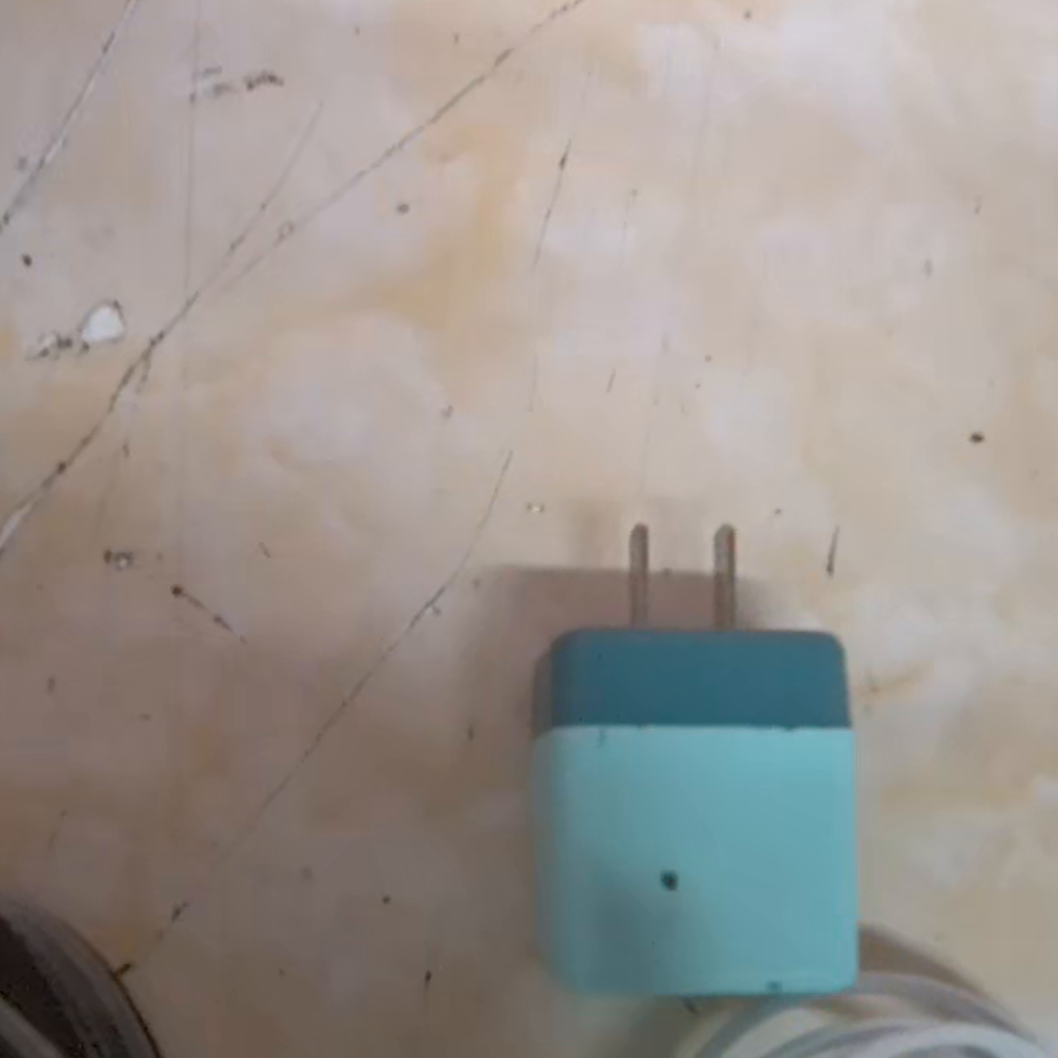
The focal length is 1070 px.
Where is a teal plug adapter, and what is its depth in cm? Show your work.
Position in the image: (692, 762)
Opposite edges: (533, 762), (852, 758)
Size in pixels = sqrt((852 - 533)**2 + (762 - 758)**2) = 319 px
Actual size ~ 4.2 cm
Depth = focal length * actual size / size in pixels = 1070 * 4.2 / 319 = 14.1 cm
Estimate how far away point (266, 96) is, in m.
0.178
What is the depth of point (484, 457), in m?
0.171
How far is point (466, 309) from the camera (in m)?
0.175
